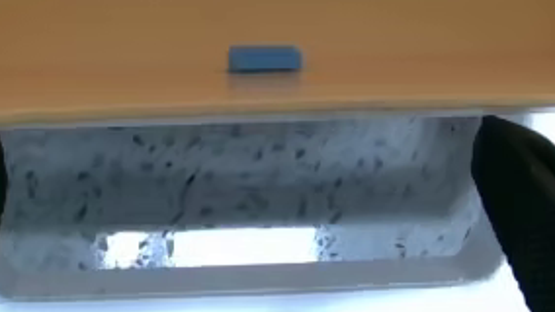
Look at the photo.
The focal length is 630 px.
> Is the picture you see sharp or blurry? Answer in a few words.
Somewhat blurry.
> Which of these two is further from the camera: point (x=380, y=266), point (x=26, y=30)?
point (x=380, y=266)
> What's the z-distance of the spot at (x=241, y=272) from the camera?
17.7cm
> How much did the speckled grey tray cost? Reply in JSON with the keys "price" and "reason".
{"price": null, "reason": "The price can't be told from the photo."}
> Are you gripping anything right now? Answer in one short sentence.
No, nothing appears to be held in my gripper.
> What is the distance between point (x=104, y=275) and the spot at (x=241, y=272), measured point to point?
3.8cm
